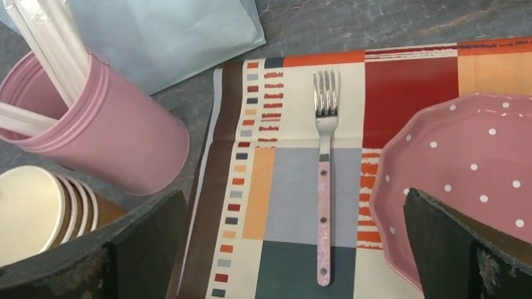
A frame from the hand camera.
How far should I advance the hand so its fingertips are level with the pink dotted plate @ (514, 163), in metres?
0.122 metres
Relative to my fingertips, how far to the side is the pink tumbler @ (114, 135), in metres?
left by 0.167 metres
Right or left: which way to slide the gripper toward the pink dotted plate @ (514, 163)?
right
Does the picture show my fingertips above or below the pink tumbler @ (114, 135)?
below
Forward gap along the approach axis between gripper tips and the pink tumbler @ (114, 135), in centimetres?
15.9 centimetres
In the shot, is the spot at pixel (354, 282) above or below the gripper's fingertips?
below
